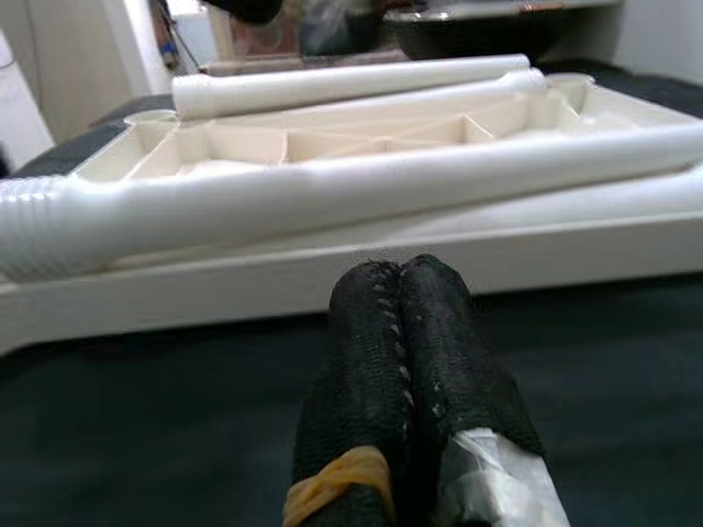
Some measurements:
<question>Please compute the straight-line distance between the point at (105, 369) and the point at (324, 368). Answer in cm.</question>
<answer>Around 14.7 cm, point to point.</answer>
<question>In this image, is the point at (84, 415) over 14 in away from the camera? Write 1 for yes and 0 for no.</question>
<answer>0</answer>
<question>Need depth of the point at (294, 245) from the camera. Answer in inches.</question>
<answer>Estimated at 7.5 in.</answer>
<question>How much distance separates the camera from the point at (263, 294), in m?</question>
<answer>The camera is 0.190 m from the point at (263, 294).</answer>
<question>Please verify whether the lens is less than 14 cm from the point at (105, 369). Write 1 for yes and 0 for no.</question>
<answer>0</answer>
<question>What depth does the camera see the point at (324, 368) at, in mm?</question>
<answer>About 68 mm from the camera.</answer>
